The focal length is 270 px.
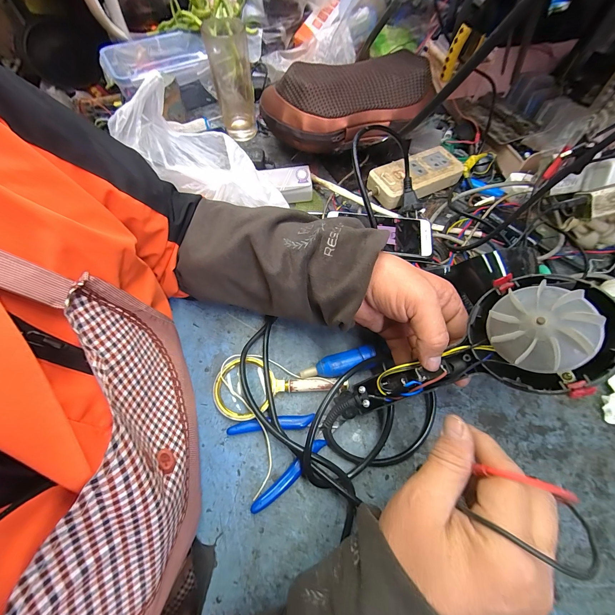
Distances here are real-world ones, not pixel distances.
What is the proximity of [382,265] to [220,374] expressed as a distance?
214mm

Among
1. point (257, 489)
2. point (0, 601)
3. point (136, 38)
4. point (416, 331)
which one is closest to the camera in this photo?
point (0, 601)

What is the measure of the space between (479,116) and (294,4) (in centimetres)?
41.0

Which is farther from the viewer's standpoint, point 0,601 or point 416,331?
point 416,331

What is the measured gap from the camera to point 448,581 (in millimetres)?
144

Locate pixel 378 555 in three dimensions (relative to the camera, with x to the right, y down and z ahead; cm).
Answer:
(4.3, 14.9, 16.5)

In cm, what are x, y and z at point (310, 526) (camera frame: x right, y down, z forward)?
(0.3, 20.9, 26.1)

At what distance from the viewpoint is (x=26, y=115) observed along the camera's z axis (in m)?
0.17

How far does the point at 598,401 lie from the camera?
0.32 m

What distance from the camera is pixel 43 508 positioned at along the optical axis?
147 millimetres

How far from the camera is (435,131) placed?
0.55 m

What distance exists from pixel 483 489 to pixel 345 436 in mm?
150

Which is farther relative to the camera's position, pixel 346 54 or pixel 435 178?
pixel 346 54

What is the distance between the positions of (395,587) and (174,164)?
44.0 centimetres

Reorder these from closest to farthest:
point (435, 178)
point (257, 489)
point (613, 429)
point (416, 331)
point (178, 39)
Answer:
point (416, 331) → point (257, 489) → point (613, 429) → point (435, 178) → point (178, 39)

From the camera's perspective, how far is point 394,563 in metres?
0.16

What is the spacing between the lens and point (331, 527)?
0.26 m

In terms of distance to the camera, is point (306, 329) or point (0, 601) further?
point (306, 329)

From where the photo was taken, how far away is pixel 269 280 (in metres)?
0.26

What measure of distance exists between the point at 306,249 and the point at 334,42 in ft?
1.65

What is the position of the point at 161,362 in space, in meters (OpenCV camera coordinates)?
(-0.127, 0.048, 0.238)

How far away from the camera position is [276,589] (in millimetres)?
240

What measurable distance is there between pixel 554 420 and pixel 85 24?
2421 millimetres
